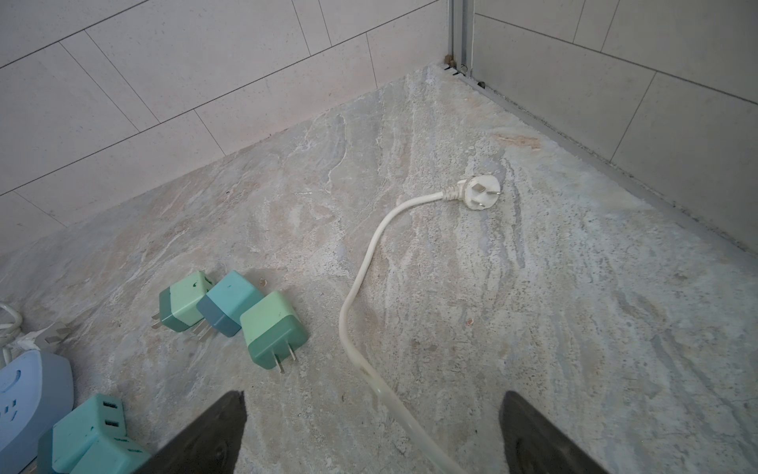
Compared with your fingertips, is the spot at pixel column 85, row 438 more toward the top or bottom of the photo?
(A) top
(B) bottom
B
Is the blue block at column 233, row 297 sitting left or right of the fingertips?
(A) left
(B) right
A
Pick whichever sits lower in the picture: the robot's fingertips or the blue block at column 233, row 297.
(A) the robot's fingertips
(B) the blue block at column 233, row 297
A
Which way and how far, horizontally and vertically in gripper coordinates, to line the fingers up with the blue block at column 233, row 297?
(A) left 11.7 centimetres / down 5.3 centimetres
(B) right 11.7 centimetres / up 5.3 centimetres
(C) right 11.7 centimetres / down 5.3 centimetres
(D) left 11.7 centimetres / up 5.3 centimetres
A
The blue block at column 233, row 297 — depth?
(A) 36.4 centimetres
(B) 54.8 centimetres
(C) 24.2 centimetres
C
